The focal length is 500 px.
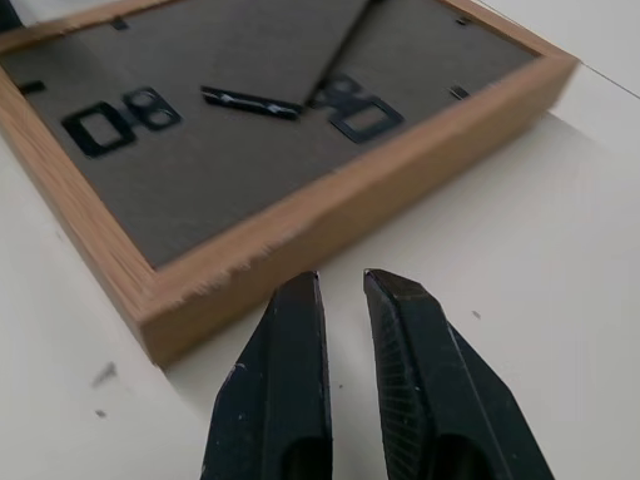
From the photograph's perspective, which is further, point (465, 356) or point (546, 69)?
point (546, 69)

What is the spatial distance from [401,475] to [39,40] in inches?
6.59

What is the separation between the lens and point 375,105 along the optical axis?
15.1 cm

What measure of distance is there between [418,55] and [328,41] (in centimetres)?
3.2

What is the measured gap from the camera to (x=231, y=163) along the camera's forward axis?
131 mm

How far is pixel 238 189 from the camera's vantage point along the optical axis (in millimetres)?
125

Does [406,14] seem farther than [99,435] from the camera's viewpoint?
Yes

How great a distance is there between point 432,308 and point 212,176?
0.073 meters

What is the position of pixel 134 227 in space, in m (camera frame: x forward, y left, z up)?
(0.114, 0.044, 0.003)

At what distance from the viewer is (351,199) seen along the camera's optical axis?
127 millimetres

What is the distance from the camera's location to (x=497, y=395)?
0.220 feet

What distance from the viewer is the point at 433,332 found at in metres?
0.074

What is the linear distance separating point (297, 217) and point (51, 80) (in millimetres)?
91

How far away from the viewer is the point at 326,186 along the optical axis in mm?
127

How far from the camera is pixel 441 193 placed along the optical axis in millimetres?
164

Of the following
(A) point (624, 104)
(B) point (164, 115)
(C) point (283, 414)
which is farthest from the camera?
(A) point (624, 104)

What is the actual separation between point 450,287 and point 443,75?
7.1 centimetres

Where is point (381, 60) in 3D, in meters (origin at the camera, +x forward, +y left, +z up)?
(0.166, -0.020, 0.060)

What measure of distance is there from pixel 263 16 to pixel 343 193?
84 millimetres

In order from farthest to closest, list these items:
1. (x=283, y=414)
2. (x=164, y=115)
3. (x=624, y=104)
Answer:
(x=624, y=104) → (x=164, y=115) → (x=283, y=414)

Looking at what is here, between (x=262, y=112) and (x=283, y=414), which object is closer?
(x=283, y=414)

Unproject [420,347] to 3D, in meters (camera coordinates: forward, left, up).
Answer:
(0.071, -0.014, -0.015)

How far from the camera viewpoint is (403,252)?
0.484ft
